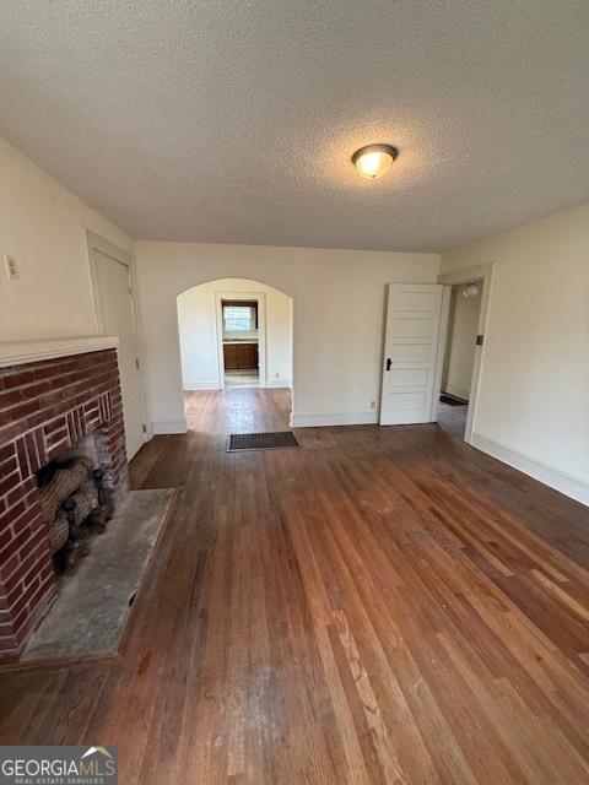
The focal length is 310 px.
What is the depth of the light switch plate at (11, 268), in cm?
175.4
